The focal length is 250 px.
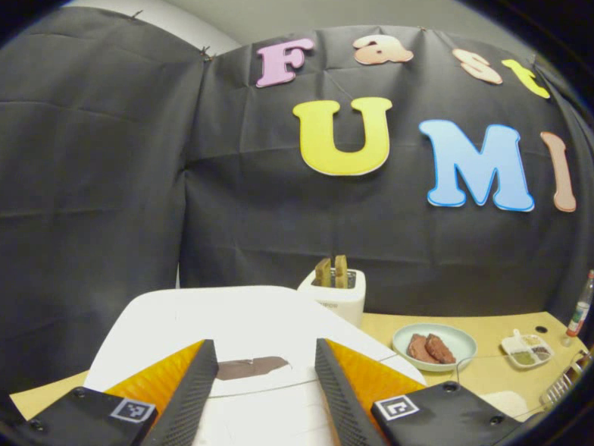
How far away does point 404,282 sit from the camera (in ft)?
2.249

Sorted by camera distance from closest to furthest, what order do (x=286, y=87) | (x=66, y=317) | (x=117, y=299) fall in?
(x=66, y=317) → (x=117, y=299) → (x=286, y=87)

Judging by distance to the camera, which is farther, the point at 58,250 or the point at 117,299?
the point at 117,299

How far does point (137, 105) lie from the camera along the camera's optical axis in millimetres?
702

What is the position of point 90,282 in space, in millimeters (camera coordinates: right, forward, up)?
(-669, 555, -209)

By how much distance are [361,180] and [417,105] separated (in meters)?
0.390

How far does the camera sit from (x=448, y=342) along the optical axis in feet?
1.489

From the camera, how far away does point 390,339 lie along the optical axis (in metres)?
0.529

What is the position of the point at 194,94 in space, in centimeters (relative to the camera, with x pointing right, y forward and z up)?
(-47.4, 97.4, 74.8)

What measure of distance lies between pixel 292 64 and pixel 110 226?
1.051 metres

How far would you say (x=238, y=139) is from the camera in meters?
0.906

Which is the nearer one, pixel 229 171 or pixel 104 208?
pixel 104 208

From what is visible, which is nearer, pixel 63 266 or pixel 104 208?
pixel 63 266

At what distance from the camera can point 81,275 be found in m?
0.529

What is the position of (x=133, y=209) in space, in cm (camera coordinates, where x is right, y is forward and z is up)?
(-58.4, 73.2, 6.8)

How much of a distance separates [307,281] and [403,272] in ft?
1.170

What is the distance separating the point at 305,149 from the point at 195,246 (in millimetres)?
628

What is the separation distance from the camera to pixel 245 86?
0.928 metres

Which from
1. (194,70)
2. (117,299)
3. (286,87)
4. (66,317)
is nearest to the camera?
(66,317)

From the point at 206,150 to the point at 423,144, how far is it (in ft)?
2.765

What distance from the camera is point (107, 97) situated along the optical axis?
568 mm

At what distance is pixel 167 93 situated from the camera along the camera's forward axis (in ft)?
2.710

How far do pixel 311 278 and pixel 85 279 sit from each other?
28.14 inches
